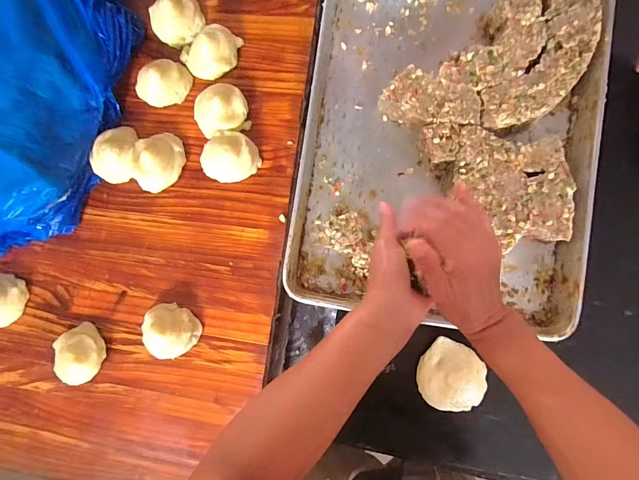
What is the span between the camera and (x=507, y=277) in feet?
1.577

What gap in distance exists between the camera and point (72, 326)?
51.8 centimetres

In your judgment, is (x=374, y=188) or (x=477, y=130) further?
(x=374, y=188)

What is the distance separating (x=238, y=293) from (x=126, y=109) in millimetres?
351

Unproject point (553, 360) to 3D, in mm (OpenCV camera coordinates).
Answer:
(208, 107, 290)

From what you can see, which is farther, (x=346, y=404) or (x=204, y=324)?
(x=204, y=324)

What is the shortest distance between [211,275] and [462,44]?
53.2 centimetres

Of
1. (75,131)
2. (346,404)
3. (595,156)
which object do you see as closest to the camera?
(346,404)

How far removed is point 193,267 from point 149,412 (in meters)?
0.225

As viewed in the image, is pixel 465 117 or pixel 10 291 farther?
pixel 10 291

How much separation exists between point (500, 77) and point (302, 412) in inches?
19.22

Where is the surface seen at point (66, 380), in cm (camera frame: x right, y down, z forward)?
(-38.0, 21.1, 49.1)

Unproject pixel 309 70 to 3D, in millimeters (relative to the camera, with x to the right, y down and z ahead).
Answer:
(-15, -260, 501)

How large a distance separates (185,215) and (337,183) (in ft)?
0.792

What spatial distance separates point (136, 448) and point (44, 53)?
59.7 centimetres

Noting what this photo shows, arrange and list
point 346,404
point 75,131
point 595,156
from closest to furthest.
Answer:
point 346,404, point 595,156, point 75,131

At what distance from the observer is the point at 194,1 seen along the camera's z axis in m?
0.522

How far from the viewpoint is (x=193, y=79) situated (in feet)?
1.712

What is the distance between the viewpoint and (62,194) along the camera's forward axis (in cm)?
48.7

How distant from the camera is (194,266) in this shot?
0.498 metres

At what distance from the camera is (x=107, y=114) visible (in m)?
0.516

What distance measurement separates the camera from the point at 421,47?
521mm

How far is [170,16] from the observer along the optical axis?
0.504 meters
